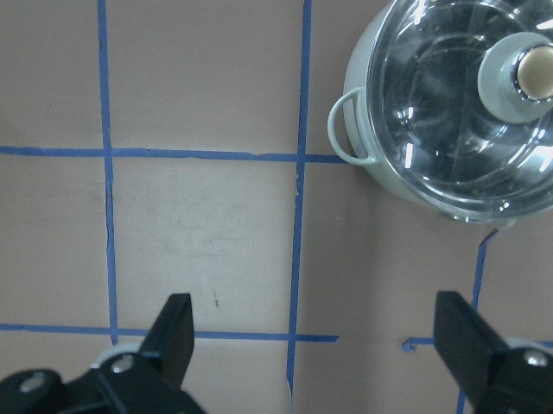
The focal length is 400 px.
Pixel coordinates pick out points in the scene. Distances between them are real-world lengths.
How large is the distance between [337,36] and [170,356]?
44.4 centimetres

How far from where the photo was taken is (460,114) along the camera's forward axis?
0.44 m

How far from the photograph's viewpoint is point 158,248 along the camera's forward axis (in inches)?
20.46

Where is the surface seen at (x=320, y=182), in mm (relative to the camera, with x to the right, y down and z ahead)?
(47, -29, 506)

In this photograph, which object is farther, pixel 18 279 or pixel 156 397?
pixel 18 279

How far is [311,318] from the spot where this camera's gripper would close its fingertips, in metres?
0.40

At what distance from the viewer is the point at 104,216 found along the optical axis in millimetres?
513

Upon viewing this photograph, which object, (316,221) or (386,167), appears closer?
(386,167)

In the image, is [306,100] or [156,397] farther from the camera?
[306,100]

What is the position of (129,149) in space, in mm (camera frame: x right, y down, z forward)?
(-190, -69, 498)

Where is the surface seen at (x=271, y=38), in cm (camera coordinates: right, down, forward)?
(-1.4, -19.7, 47.6)

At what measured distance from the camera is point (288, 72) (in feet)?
1.58

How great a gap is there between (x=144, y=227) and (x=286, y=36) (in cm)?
29.2

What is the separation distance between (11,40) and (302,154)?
1.215 ft

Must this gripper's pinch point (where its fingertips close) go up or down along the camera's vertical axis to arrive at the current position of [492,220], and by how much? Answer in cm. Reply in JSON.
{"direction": "up", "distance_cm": 2.5}

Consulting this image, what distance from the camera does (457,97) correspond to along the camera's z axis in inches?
17.06

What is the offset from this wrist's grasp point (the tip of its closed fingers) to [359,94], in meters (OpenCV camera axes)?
(0.058, -0.140, 0.209)

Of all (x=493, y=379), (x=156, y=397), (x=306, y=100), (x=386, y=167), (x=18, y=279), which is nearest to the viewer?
(x=156, y=397)

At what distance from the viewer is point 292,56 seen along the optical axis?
0.48m

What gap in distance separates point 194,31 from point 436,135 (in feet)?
0.99

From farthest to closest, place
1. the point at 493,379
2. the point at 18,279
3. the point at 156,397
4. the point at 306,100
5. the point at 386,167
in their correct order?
the point at 18,279 > the point at 306,100 > the point at 386,167 > the point at 493,379 > the point at 156,397

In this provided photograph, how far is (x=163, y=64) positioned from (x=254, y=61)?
0.11 metres

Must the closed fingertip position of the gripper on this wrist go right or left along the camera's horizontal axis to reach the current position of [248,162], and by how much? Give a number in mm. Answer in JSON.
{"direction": "left", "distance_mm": 55}

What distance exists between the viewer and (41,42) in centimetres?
47.5

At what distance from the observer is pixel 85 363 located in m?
0.55

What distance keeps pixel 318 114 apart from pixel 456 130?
158 millimetres

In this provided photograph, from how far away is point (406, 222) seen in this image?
515mm
